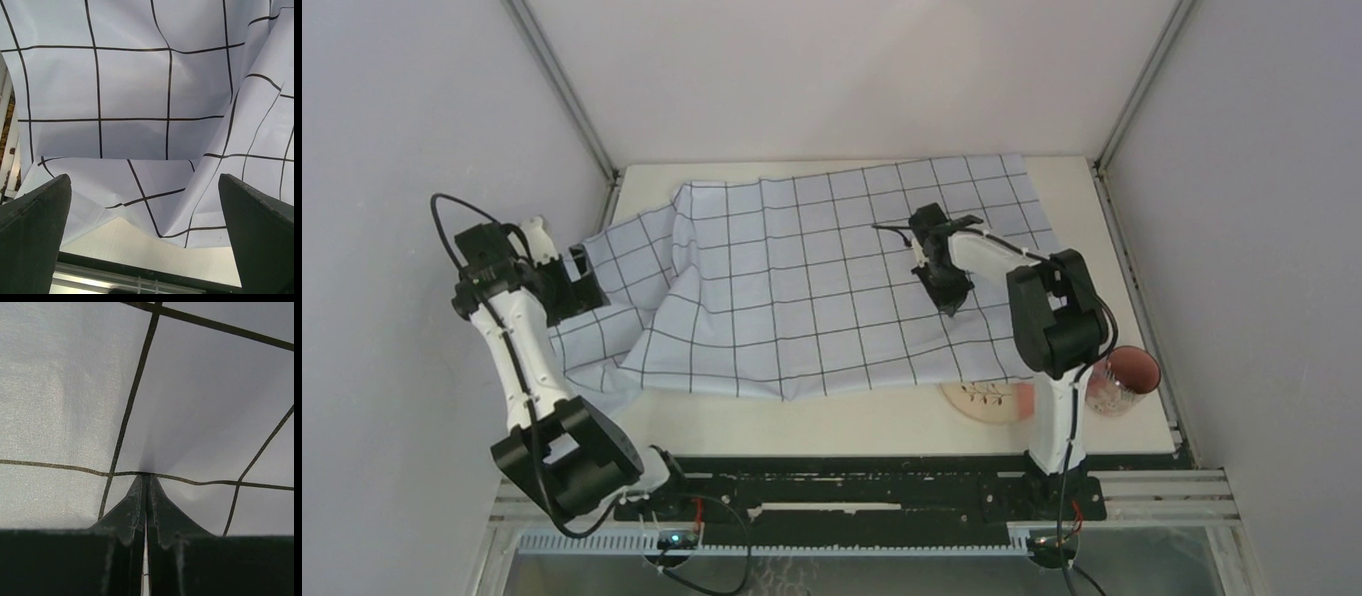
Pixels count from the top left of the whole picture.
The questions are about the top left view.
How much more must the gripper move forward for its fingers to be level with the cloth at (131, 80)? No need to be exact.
Approximately 172 mm.
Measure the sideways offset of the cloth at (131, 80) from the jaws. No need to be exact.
16 mm to the left.
